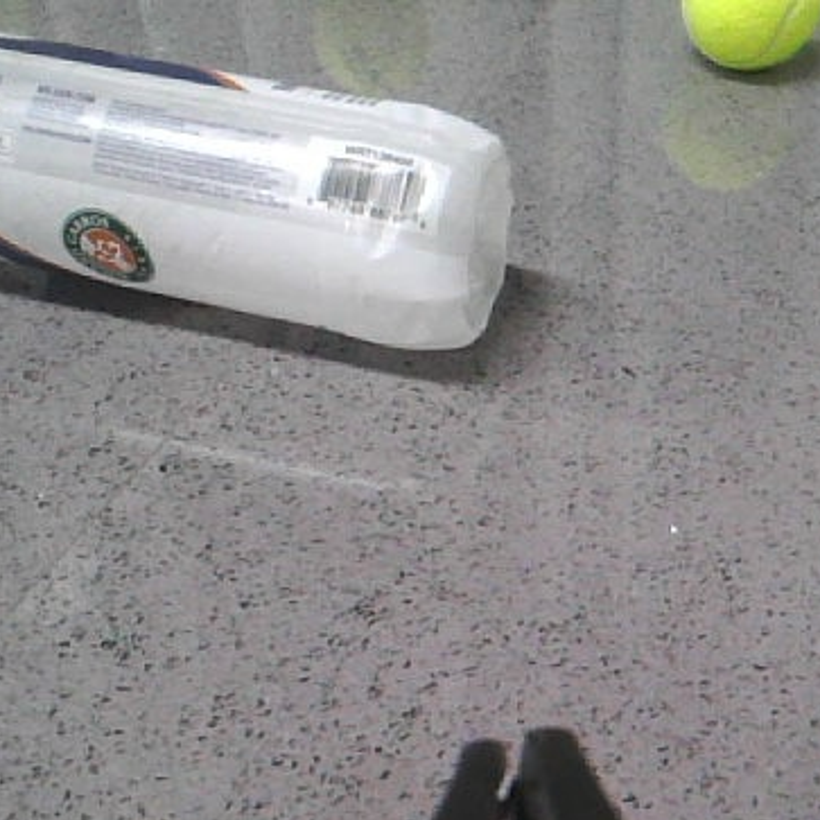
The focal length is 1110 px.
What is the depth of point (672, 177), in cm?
47.5
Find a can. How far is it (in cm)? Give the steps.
Location: (326, 208)
Edge pixels: (138, 287), (180, 63)
Size in the image = sqrt((180 - 138)**2 + (287 - 63)**2) = 228 px
True size ~ 7.1 cm
Depth = focal length * true size / size in the image = 1110 * 7.1 / 228 = 34.6 cm
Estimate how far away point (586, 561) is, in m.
0.311
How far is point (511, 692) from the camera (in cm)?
27.7
